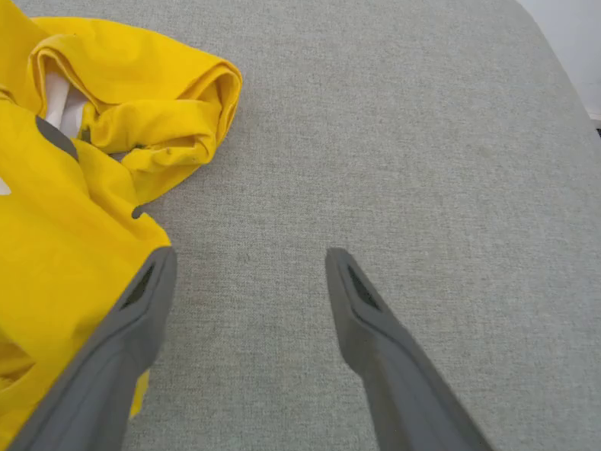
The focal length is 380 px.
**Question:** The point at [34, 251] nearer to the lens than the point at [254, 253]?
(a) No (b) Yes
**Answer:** b

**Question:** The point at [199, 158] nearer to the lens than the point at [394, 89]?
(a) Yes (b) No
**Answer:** a

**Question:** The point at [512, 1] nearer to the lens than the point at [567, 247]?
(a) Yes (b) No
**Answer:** b

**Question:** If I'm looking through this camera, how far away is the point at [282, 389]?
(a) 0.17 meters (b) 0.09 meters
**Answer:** a

